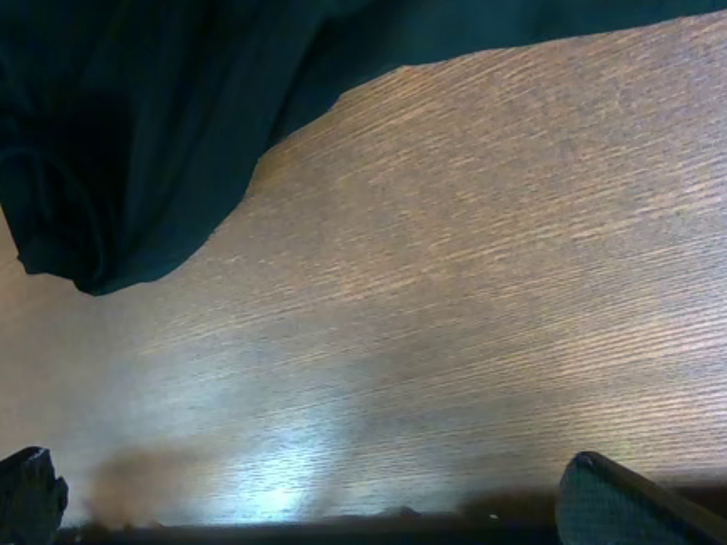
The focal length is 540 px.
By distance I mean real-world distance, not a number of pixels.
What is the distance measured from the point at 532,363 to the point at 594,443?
0.047 metres

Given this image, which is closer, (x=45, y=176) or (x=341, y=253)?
(x=341, y=253)

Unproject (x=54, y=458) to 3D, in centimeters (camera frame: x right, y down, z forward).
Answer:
(-28.5, 17.2, 47.0)

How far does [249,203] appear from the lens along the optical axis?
1.004 ft

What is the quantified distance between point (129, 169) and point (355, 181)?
0.451 ft

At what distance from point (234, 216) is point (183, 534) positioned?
275 mm

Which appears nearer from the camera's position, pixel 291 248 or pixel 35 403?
pixel 291 248

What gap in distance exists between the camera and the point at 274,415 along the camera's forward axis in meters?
0.343

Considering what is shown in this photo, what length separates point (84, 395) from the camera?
1.388 ft

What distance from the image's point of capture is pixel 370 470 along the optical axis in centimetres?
32.5

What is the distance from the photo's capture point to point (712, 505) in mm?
253

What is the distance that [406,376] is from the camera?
11.68 inches

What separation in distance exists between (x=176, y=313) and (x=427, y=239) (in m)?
0.182

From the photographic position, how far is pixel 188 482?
1.308ft

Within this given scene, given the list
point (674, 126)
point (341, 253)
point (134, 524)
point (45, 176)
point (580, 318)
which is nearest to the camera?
point (674, 126)

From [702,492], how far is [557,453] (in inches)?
2.35

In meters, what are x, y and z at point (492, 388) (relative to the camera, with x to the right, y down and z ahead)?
(0.064, 0.058, 0.279)

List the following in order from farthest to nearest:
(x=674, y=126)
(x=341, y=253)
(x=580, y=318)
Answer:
(x=341, y=253), (x=580, y=318), (x=674, y=126)

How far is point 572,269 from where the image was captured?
248mm

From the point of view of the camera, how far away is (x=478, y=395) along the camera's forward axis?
28.3cm

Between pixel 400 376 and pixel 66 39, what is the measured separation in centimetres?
28.0

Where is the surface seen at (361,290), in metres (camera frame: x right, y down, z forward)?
(-0.001, 0.009, 0.293)

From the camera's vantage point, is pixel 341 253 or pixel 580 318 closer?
pixel 580 318
